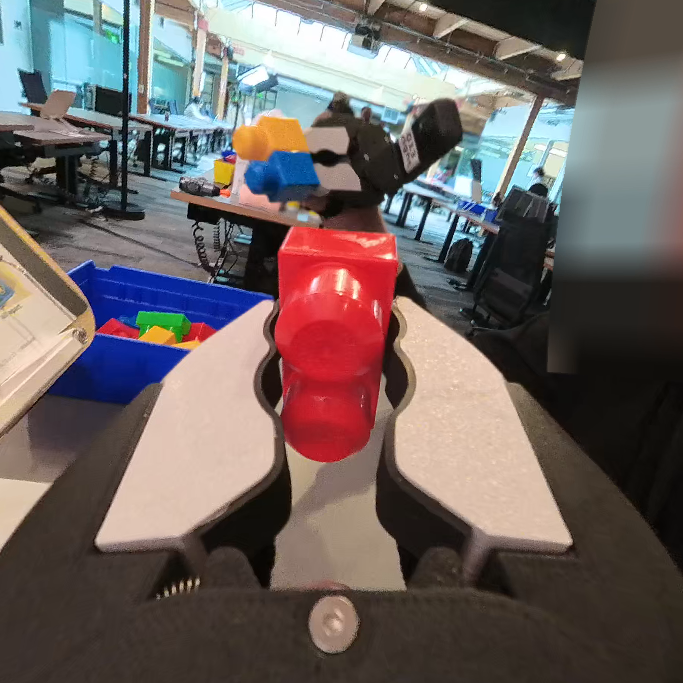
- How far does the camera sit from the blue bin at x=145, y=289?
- about 63.0 cm
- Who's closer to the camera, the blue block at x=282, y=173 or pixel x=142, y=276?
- the blue block at x=282, y=173
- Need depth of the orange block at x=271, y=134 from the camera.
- about 33.9 cm
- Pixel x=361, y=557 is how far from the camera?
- about 39.8 cm
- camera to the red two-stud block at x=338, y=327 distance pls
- about 9.2 cm
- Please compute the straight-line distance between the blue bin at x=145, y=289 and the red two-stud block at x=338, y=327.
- about 62.3 cm
